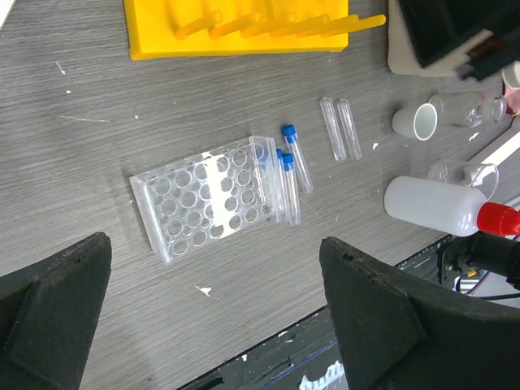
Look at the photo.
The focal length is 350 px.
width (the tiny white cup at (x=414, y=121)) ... 3.7 cm
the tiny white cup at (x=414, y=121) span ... 5.4 cm
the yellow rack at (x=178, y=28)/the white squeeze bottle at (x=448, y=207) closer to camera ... the yellow rack
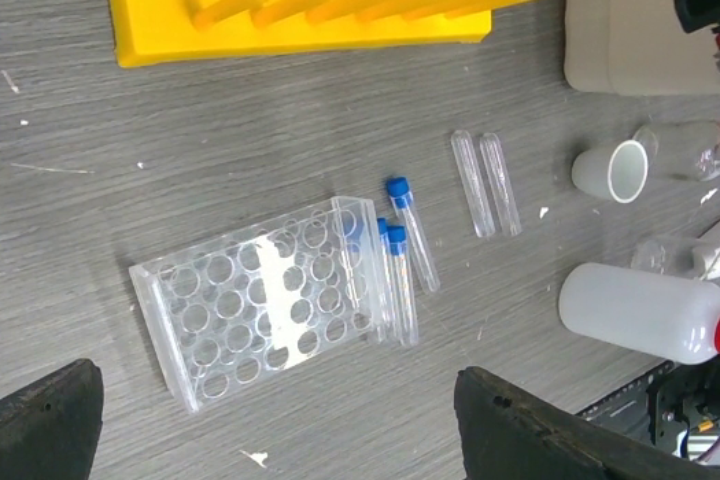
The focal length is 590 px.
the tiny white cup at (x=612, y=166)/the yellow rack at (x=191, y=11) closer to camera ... the yellow rack
